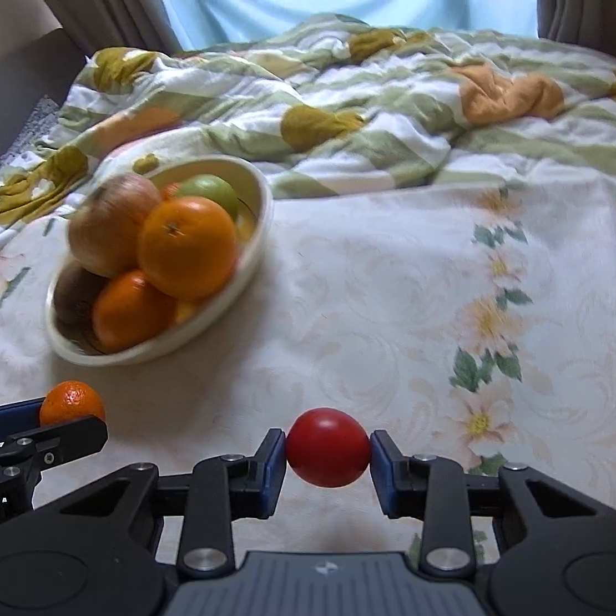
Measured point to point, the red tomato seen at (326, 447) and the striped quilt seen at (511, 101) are 71 centimetres apart.
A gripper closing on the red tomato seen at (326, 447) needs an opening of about 3 centimetres.
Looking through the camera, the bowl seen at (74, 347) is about 24 centimetres away.
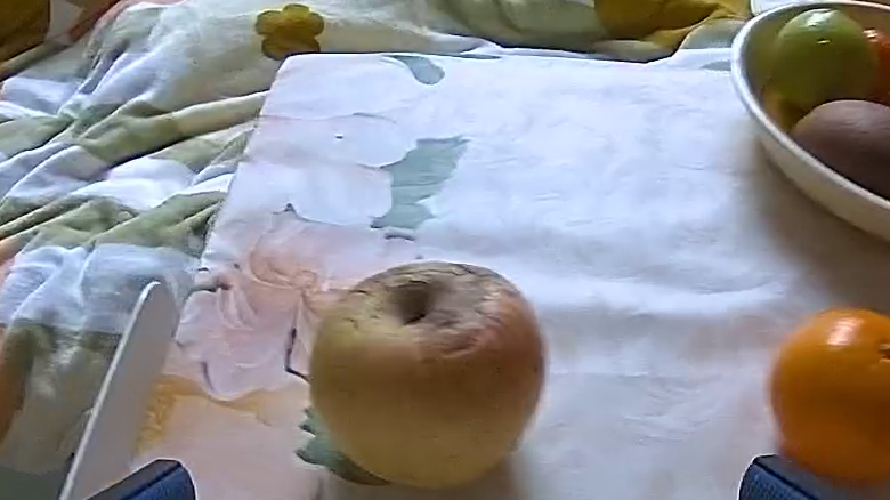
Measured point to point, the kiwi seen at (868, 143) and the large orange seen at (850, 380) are 13 centimetres apart.
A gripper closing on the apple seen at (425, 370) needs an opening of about 7 centimetres.
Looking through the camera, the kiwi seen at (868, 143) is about 32 centimetres away.
